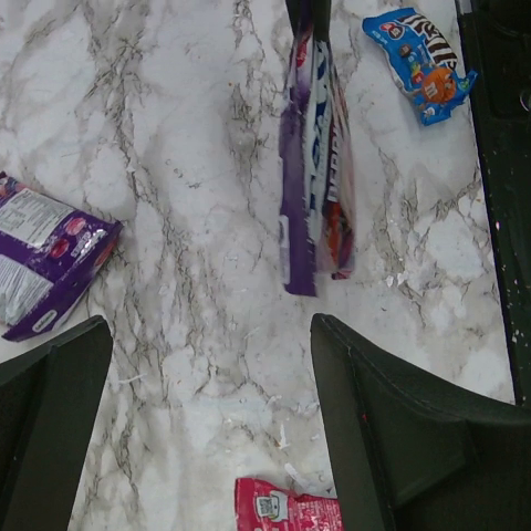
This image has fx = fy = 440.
Find which of the red packet at (287, 508) and the small purple packet at (22, 254) is closer to the robot's fingertips.
Answer:
the red packet
